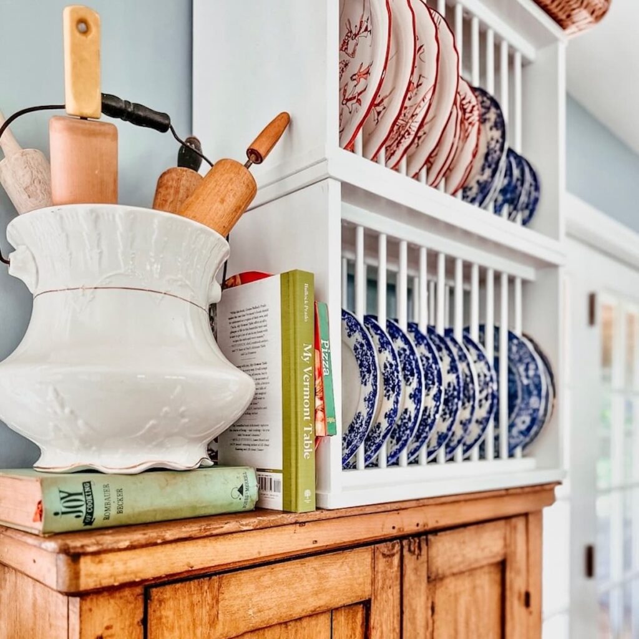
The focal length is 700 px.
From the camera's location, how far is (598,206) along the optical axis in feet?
7.22

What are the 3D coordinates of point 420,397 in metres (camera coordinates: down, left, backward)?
(0.12, -0.15, -1.04)

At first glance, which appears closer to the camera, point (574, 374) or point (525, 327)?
point (525, 327)

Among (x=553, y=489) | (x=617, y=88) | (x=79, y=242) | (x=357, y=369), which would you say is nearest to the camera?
(x=79, y=242)

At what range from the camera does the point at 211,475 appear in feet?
2.53

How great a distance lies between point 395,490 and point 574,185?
1.43 m

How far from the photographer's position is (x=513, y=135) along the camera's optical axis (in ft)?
4.62

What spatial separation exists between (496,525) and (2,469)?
76 cm

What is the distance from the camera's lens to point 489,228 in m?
1.17

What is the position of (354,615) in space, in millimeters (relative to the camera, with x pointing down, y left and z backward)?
(378, -44, -897)

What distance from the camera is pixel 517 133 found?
1374 mm

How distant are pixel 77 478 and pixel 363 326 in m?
0.45

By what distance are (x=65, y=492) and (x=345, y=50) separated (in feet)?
2.38

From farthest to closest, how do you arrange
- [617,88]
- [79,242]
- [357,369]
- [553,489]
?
[617,88] → [553,489] → [357,369] → [79,242]

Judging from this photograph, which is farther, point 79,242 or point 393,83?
point 393,83

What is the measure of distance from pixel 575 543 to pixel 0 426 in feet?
5.67

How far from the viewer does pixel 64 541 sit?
625mm

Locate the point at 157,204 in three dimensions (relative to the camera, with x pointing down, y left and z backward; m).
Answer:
(-0.15, 0.21, -0.92)

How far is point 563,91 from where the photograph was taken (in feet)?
4.53

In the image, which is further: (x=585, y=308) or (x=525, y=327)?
(x=585, y=308)

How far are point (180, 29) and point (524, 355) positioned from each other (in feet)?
2.73

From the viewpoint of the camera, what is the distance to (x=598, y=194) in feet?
7.25

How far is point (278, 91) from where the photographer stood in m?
0.98
